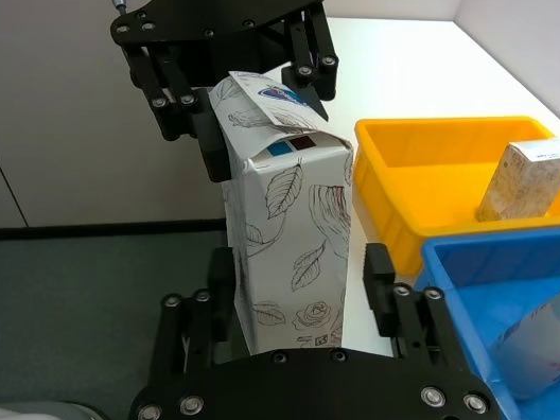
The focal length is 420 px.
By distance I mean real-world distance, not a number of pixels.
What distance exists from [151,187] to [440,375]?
1.133 m

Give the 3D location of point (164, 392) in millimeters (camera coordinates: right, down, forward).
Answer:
(-32, 52, 117)

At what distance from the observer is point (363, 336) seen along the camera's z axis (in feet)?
1.237

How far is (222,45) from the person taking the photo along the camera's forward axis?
174mm

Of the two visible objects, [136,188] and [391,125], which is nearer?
[391,125]

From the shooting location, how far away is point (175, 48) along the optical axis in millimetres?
172

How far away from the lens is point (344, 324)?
0.386 meters

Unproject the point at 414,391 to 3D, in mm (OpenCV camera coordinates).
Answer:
(36, 49, 111)

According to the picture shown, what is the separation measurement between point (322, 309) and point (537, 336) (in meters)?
0.214

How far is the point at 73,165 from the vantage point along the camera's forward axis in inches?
42.51

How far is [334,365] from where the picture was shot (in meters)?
0.120

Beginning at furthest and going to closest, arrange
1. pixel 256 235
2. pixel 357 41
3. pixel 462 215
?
pixel 357 41, pixel 462 215, pixel 256 235

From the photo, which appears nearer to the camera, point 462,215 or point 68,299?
point 462,215

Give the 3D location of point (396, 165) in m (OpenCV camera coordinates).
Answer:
(0.149, -0.056, 0.534)

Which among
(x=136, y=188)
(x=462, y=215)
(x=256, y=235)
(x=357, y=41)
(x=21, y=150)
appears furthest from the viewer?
(x=136, y=188)

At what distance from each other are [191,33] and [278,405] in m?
0.143

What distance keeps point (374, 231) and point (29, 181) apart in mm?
998

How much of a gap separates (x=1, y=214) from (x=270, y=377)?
130.7 cm

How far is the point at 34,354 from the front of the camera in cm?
100.5

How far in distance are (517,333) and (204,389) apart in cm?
27.0

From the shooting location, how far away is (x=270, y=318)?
5.59 inches

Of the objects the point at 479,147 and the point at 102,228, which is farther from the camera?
the point at 102,228

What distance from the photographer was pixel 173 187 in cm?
117.8
